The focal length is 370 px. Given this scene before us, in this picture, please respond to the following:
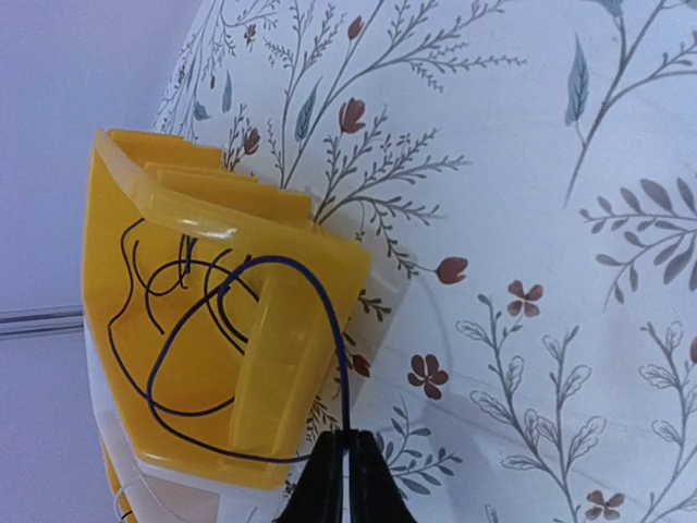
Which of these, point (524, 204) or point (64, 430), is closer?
point (524, 204)

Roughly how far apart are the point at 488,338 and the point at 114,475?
1.185ft

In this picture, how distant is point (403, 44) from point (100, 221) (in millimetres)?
196

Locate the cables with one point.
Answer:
[272, 259]

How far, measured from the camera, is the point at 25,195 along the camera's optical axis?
0.30 m

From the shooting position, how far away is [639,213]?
0.08m

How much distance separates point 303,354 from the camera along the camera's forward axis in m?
0.12

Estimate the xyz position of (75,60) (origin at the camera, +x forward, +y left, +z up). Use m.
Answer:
(0.246, 0.248, 0.180)

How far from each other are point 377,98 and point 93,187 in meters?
0.17

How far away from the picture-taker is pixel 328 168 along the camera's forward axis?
15.5cm

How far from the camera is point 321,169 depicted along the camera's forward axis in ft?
0.52

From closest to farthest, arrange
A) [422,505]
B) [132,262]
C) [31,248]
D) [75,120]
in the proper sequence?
[422,505]
[132,262]
[75,120]
[31,248]

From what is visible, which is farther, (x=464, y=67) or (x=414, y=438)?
(x=414, y=438)

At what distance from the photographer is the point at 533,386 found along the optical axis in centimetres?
10.0

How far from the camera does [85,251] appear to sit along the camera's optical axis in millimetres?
196

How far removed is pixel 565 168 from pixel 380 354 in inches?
3.69

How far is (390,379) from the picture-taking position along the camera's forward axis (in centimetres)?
13.8

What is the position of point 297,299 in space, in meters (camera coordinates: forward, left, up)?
(0.110, 0.014, -0.013)
